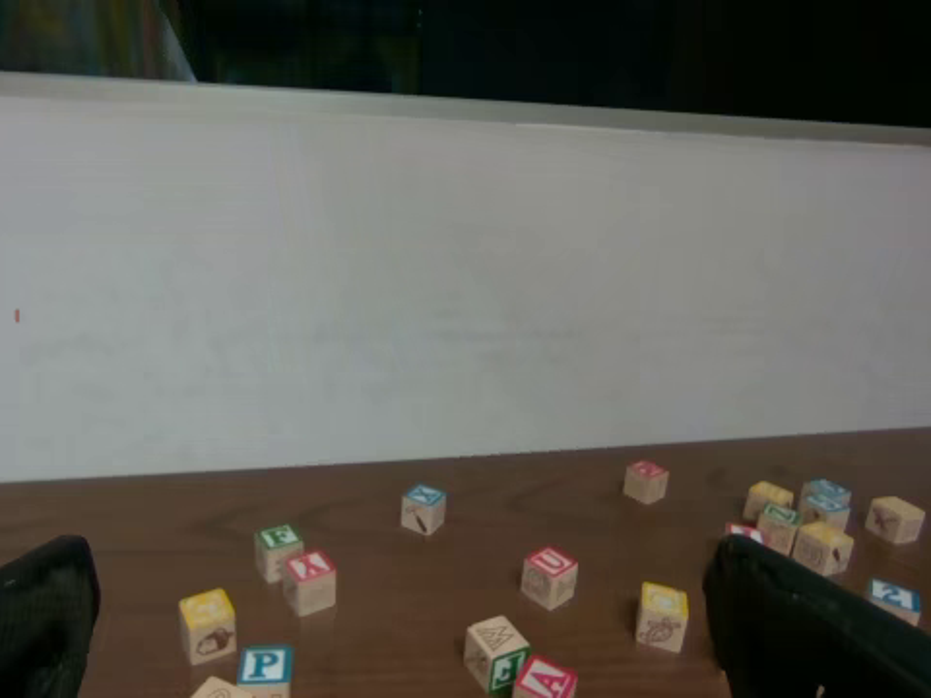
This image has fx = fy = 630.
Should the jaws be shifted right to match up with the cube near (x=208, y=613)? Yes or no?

no

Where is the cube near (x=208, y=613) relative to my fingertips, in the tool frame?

left by 0.123 m, down by 0.264 m, forward by 0.221 m

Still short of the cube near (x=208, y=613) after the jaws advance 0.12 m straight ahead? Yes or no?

yes

